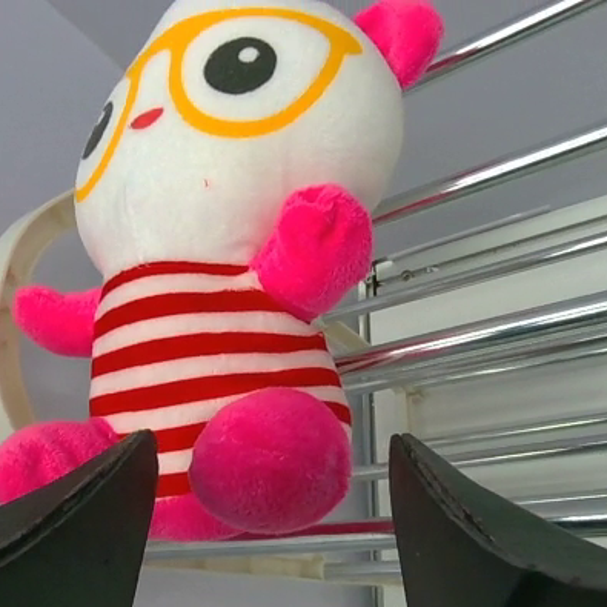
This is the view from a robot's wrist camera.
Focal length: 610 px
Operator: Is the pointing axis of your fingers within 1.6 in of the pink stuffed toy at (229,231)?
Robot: yes
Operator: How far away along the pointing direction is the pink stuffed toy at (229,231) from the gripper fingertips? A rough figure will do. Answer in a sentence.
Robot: Depth-wise, along the approach, the pink stuffed toy at (229,231) lies in front of the fingers by 6 cm.
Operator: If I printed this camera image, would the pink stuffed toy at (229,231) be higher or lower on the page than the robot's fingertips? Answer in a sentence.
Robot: The pink stuffed toy at (229,231) is higher in the camera image.
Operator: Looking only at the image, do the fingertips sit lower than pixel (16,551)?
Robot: No.
